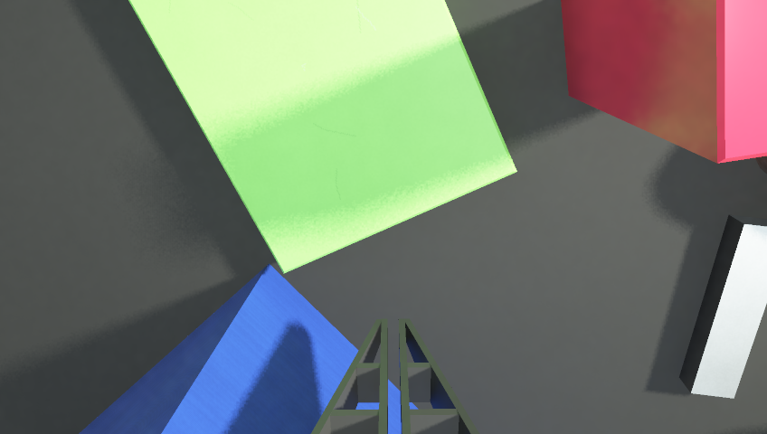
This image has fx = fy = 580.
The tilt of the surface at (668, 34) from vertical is 0°.
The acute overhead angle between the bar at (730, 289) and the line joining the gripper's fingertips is 83°.
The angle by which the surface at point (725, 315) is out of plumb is 90°.
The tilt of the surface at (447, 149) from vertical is 90°.
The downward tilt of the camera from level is 72°.
